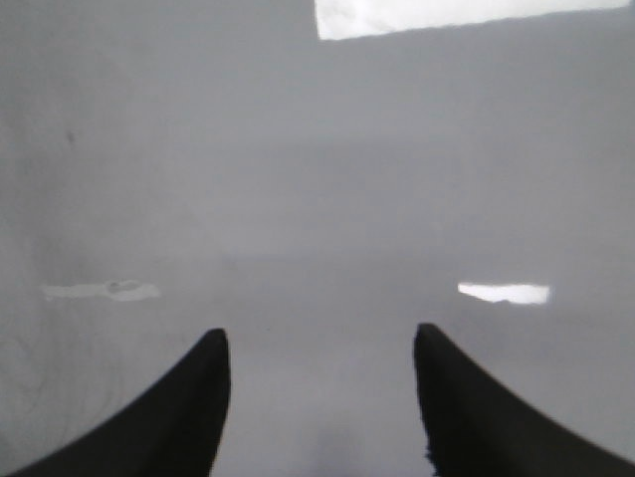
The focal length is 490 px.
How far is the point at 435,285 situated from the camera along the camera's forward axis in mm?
222

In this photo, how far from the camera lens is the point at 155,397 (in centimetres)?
8.5

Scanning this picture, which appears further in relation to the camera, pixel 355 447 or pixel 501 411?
pixel 355 447

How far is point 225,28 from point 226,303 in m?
0.135

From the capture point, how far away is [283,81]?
9.22 inches

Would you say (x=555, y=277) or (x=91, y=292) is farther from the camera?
(x=91, y=292)

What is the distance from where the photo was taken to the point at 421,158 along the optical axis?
0.222 meters

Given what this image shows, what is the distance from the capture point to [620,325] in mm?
208

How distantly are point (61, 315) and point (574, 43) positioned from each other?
0.279 metres

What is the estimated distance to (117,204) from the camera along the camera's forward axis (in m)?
0.253

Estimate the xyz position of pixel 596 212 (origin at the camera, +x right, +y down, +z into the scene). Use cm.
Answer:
(11.9, -1.1, 20.8)

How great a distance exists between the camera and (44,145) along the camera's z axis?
0.261 metres

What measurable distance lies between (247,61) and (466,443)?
205mm

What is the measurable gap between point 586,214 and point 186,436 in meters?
0.191

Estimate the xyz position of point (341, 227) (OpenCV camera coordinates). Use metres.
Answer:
(0.012, -0.005, 0.230)

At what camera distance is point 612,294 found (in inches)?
8.20

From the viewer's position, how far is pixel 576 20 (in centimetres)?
20.7

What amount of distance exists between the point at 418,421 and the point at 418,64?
0.534ft

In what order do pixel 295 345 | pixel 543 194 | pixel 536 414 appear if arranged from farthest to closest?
pixel 295 345 → pixel 543 194 → pixel 536 414

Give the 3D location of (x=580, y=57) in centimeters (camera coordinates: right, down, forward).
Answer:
(11.2, -7.7, 20.7)

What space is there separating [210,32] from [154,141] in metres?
0.061

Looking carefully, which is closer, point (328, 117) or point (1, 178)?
point (328, 117)

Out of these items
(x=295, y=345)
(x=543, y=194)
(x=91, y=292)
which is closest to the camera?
(x=543, y=194)
